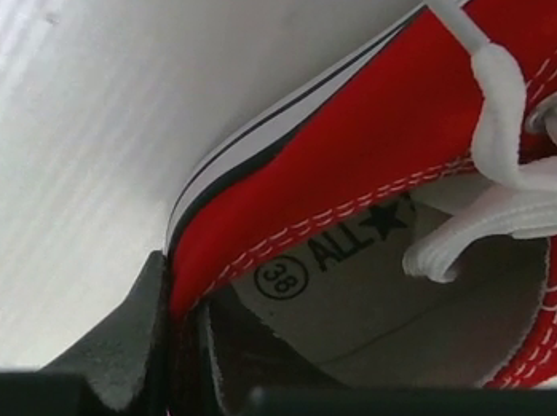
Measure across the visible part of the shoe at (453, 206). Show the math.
True span ≈ 8.2 cm
Opposite edges: (364, 47), (549, 376)
Span in the image = sqrt((549 - 364)^2 + (376 - 47)^2) = 377 px
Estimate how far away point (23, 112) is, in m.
0.15
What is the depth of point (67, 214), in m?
0.16
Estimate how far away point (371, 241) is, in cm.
13.9
